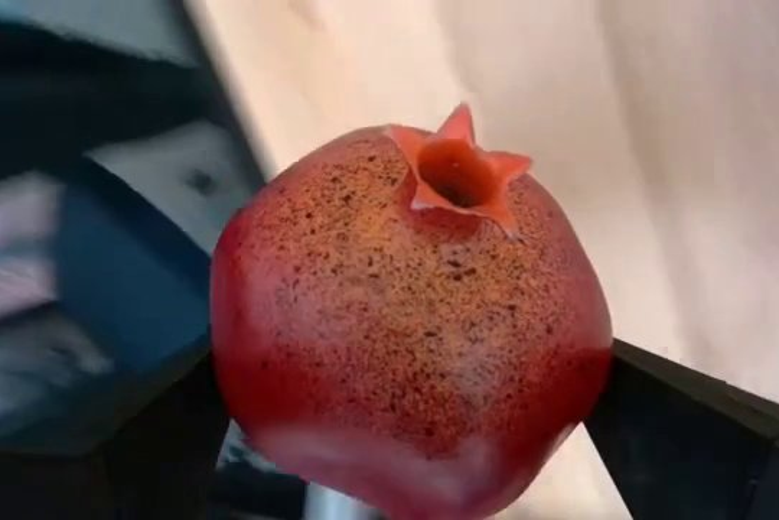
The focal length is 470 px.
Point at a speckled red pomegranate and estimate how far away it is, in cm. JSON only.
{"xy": [411, 318], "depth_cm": 6.8}
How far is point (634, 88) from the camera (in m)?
0.133
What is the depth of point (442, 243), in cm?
7.0
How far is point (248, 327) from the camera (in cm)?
7.4
